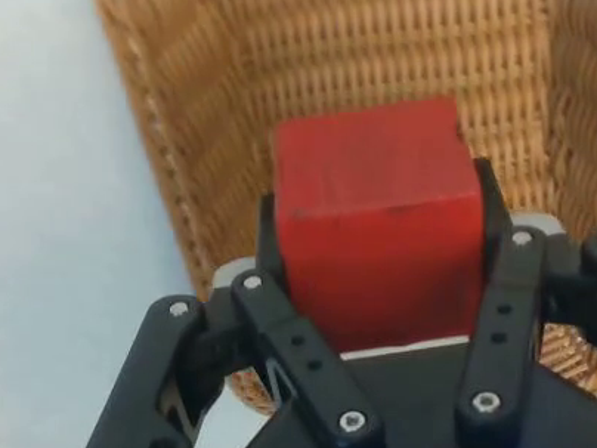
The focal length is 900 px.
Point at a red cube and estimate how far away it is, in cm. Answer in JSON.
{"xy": [381, 216], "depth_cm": 18.2}
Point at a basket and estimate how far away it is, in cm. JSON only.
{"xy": [238, 58], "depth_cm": 38.8}
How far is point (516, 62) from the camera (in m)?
0.38
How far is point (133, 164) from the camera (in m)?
0.45
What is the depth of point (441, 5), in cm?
36.6
